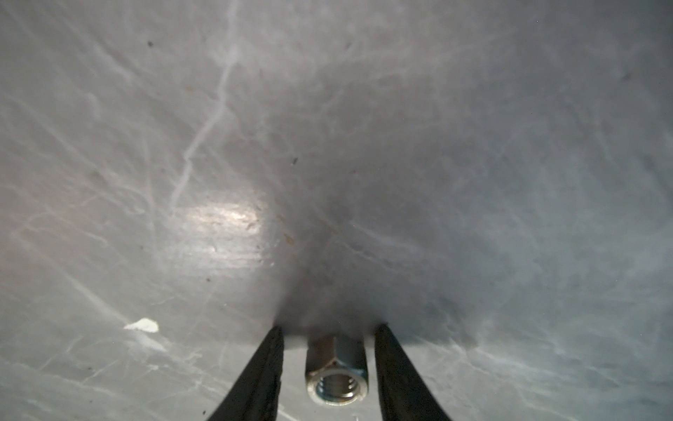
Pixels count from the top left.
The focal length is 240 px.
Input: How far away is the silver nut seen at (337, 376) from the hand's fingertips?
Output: 0.5 in
